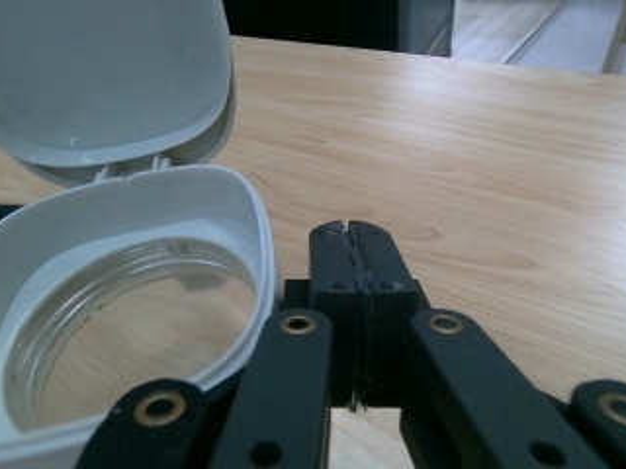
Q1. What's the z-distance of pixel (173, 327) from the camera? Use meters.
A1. Close to 0.21m.

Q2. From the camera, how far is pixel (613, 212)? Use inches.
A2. Close to 9in.

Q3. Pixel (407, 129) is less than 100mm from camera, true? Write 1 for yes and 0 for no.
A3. 0

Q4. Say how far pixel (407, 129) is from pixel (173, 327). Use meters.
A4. 0.22m or so.

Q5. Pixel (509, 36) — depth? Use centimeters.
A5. About 217cm.

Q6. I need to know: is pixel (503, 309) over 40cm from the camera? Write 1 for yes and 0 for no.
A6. 0

